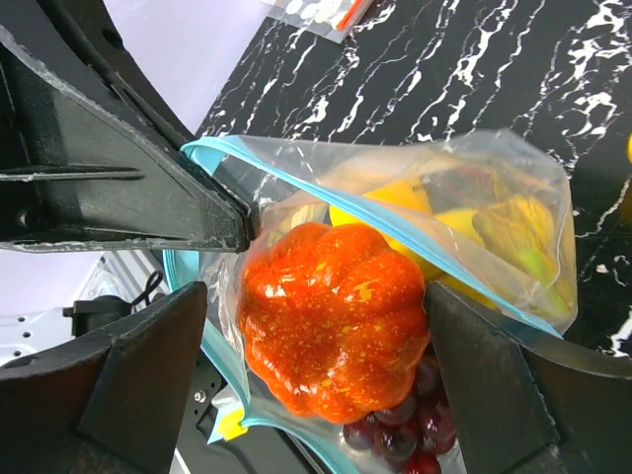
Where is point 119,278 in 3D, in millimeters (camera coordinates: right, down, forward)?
(-343, 65, 659)

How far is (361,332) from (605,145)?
31.0 cm

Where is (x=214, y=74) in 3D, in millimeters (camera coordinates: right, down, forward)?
(-184, -291, 672)

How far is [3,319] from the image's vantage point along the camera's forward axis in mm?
364

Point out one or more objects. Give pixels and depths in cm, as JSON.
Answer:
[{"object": "ribbed orange-red fruit", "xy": [331, 316], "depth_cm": 12.5}]

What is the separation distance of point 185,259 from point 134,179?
1.32 inches

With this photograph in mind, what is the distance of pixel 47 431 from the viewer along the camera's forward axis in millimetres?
63

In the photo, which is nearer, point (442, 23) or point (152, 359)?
point (152, 359)

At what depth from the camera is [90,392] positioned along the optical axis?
2.91 inches

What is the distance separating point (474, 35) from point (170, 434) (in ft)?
1.507

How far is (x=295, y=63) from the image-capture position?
56.6 centimetres

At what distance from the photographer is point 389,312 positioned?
4.90 inches

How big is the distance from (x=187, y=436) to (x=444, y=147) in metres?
0.444

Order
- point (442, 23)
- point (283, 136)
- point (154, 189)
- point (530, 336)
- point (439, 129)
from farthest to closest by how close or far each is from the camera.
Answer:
point (283, 136) → point (442, 23) → point (439, 129) → point (154, 189) → point (530, 336)

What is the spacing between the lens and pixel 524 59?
14.65 inches

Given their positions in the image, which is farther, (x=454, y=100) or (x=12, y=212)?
(x=454, y=100)

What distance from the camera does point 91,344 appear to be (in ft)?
0.283

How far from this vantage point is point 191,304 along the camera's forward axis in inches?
5.18
